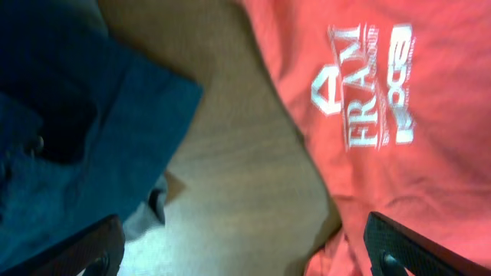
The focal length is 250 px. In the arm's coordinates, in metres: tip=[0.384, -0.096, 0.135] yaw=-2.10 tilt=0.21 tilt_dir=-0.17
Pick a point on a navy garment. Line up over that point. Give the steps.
Navy garment: pixel (77, 115)
Going straight down, the gripper lands at: (256, 135)
Offset right in the image ≈ -0.120 m
Offset up in the image ≈ 0.027 m
Image right, in the arm's axes = (cos(yaw), sin(yaw)) = (cos(-2.10), sin(-2.10)) = (-0.505, -0.863)
Image up, in the arm's axes = (-sin(yaw), cos(yaw)) = (0.863, -0.505)
Move = offset right · image right + offset up · image up = -0.120 · (-0.505, -0.863) + 0.027 · (0.863, -0.505) = (0.084, 0.090) m
New position = tip + move = (0.384, -0.096) + (0.084, 0.090) = (0.468, -0.006) m
Distance to move = √(0.084² + 0.090²) = 0.123 m
Already lined up (within 0.02 m)? 0.123 ≥ 0.02, so no
